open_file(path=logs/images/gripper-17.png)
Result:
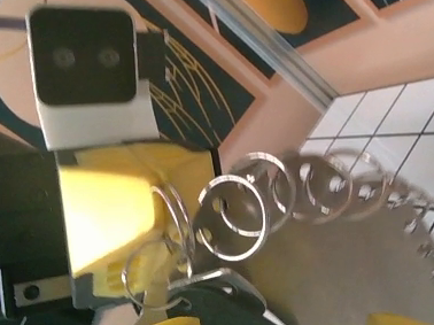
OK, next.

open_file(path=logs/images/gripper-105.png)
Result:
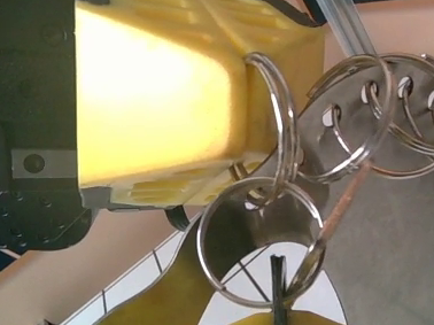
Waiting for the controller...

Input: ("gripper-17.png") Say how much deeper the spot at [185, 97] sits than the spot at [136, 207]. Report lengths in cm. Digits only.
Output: 69.2
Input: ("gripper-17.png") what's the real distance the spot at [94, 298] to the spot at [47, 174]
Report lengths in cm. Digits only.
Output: 6.4
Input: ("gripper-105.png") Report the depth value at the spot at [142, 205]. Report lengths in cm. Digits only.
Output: 11.1
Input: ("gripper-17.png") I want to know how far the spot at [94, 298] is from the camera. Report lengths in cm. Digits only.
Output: 15.9
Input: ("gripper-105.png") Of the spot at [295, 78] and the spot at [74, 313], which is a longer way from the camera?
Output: spot at [74, 313]
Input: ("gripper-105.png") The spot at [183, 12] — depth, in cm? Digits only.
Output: 9.3
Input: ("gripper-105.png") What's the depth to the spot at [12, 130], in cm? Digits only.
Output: 13.9
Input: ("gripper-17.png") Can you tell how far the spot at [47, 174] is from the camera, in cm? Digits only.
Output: 19.8
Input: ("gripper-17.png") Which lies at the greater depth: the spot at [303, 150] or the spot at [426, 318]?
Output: spot at [303, 150]
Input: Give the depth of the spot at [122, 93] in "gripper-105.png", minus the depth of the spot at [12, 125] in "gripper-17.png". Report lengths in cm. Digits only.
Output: -66.8
